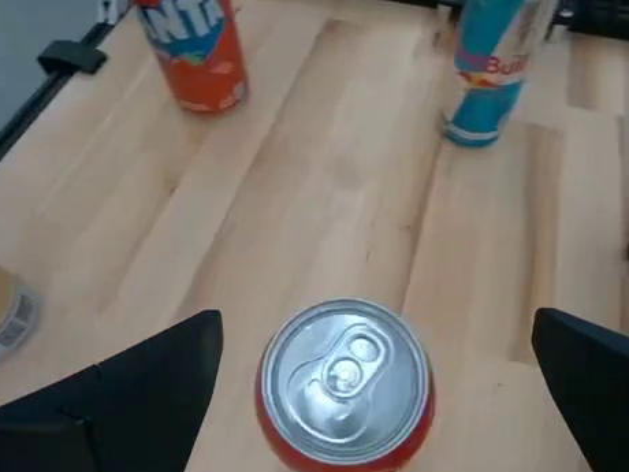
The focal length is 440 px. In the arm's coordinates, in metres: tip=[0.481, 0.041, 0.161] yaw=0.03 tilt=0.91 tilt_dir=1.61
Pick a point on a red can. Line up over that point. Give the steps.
Red can: at (345, 394)
Spot straight below the gripper: (375, 373)
Gap right in the image ≈ -0.010 m
Gap up in the image ≈ -0.007 m
Image right, in the arm's axes = (cos(yaw), sin(yaw)) = (cos(0.03), sin(0.03)) = (1.000, 0.030)
Image up, in the arm's axes = (-sin(yaw), cos(yaw)) = (-0.030, 1.000)
Move = gap right * image right + gap up * image up = -0.010 * (1.000, 0.030) + (-0.007) * (-0.030, 1.000) = (-0.010, -0.007) m
Target = tip + move = (0.481, 0.041) + (-0.010, -0.007) = (0.471, 0.034) m
Distance to move = sqrt((-0.010)^2 + (-0.007)^2) = 0.012 m
Lined up before moving (within 0.02 m)? 0.012 < 0.02, so yes
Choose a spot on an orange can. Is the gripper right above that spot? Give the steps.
Orange can: at (194, 55)
Spot straight below the gripper: (375, 373)
Gap right in the image ≈ -0.118 m
Gap up in the image ≈ 0.242 m
Image right, in the arm's axes = (cos(yaw), sin(yaw)) = (cos(0.03), sin(0.03)) = (1.000, 0.030)
Image up, in the arm's axes = (-sin(yaw), cos(yaw)) = (-0.030, 1.000)
Move = gap right * image right + gap up * image up = -0.118 * (1.000, 0.030) + 0.242 * (-0.030, 1.000) = (-0.125, 0.238) m
Target = tip + move = (0.481, 0.041) + (-0.125, 0.238) = (0.356, 0.279) m
Distance to move = sqrt((-0.125)^2 + 0.238^2) = 0.269 m
Lined up (within 0.02 m)? 0.269 >= 0.02, so no
